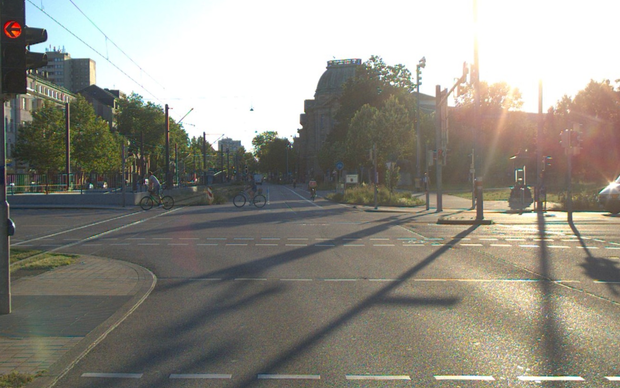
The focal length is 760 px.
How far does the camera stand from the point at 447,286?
36.8ft

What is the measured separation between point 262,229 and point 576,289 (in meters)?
13.5

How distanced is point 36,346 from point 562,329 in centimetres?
524

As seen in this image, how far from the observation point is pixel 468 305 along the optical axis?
31.6 ft

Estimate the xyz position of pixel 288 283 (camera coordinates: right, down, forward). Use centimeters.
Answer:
(-31, 127, 1133)

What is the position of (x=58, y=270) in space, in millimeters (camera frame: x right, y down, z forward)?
(-4220, 1227, 12694)

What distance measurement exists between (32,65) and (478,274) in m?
7.72

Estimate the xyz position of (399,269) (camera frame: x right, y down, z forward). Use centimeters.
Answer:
(153, 123, 1309)

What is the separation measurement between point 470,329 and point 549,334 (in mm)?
782

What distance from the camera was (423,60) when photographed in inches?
2898

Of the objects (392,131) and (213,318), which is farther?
(392,131)

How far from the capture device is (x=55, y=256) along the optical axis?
624 inches

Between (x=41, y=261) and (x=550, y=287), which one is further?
(x=41, y=261)

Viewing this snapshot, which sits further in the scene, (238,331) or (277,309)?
(277,309)

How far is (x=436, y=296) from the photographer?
1022 cm

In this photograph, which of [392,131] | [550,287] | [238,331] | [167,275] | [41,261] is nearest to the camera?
[238,331]

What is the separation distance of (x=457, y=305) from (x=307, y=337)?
2787mm

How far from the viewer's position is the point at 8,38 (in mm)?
8248

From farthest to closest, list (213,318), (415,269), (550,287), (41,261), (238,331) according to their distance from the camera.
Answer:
(41,261) > (415,269) > (550,287) > (213,318) > (238,331)

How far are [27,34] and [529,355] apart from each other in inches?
240

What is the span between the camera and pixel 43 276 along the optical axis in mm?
11850

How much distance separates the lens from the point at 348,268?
1330 cm

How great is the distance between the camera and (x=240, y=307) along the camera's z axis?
363 inches
